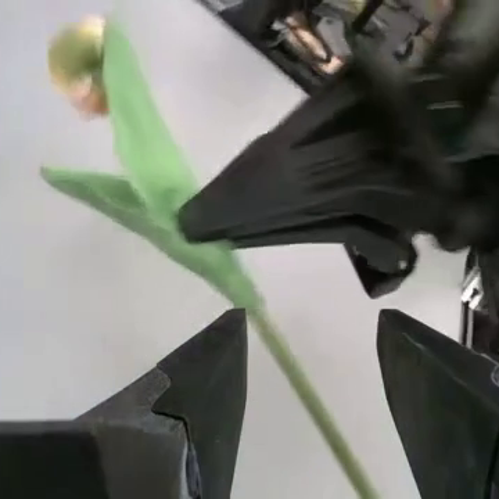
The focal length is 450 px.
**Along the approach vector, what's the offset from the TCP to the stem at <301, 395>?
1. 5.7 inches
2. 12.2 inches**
1

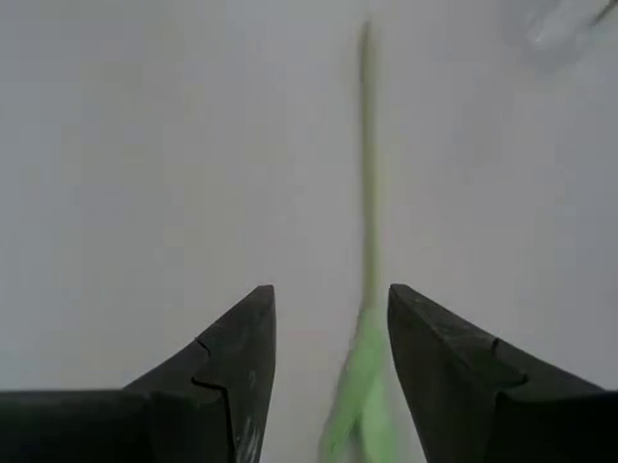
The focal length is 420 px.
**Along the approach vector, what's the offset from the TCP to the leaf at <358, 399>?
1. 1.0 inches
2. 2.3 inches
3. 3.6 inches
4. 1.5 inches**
3

